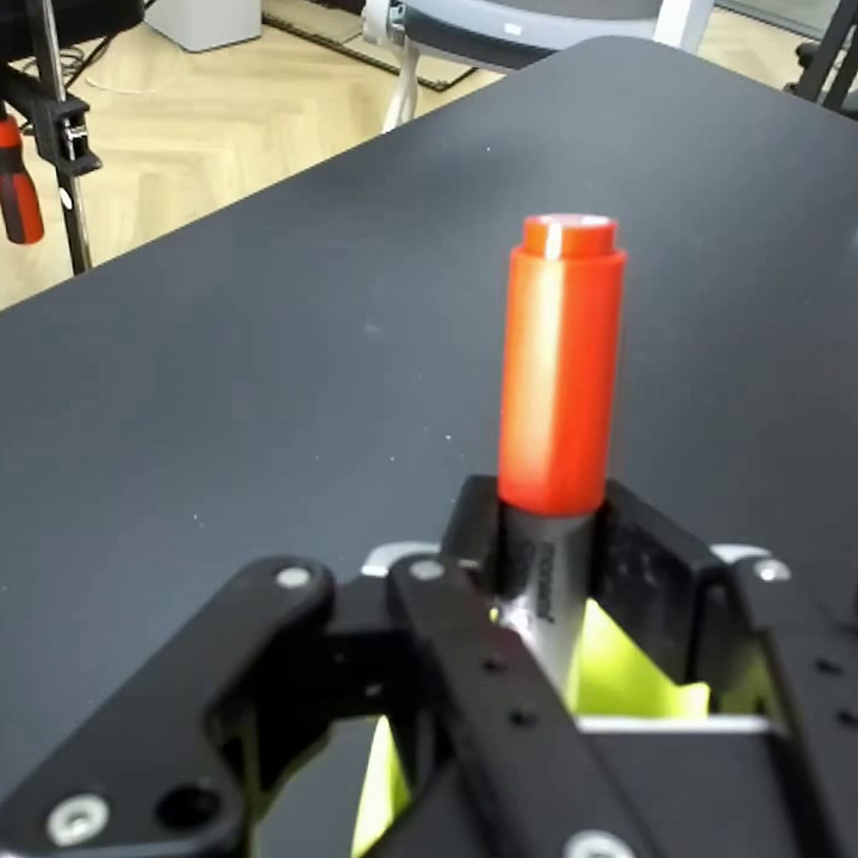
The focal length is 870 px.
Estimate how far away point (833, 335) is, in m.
0.44
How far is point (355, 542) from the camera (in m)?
0.32
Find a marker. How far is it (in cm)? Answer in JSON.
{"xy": [567, 260], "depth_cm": 13.7}
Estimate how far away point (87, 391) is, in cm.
36.0
